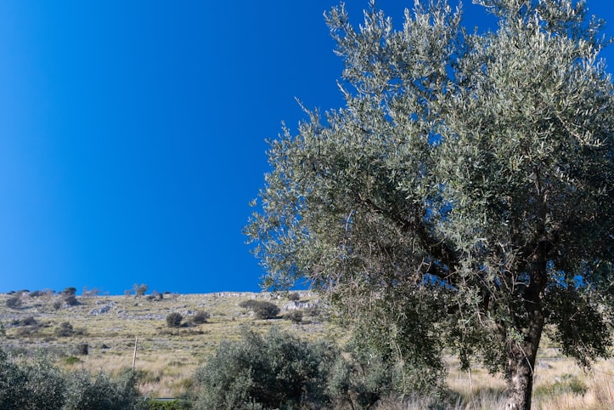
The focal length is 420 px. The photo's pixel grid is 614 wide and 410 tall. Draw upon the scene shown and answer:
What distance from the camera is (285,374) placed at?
803 inches

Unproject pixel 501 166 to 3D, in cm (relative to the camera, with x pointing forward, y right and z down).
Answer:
(554, 268, -53)

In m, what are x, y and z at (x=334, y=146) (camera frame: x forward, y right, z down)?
(7.02, 0.48, -0.96)

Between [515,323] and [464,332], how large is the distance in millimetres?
975

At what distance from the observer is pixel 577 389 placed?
74.5ft

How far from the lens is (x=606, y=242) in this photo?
19.1ft

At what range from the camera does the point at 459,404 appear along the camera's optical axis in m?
24.8

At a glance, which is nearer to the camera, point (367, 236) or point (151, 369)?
point (367, 236)

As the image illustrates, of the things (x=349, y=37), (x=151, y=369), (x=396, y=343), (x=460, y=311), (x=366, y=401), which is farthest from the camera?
(x=151, y=369)

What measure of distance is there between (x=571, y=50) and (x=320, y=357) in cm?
1923

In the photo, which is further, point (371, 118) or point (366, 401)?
point (366, 401)

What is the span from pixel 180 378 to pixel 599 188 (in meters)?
34.8

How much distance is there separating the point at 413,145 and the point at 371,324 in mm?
3327

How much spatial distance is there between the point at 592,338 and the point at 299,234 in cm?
592

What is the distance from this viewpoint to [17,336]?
56878mm

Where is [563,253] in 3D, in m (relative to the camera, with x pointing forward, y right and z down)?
(6.23, 4.09, 0.76)

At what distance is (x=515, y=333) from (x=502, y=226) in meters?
1.50

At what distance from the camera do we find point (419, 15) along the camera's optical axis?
800cm

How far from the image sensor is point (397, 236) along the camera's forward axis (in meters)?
7.07

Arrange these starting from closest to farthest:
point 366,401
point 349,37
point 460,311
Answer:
point 460,311 → point 349,37 → point 366,401

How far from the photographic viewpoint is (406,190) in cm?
641

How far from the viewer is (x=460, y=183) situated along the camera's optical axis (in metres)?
5.32

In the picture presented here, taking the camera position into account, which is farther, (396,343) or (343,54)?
(343,54)
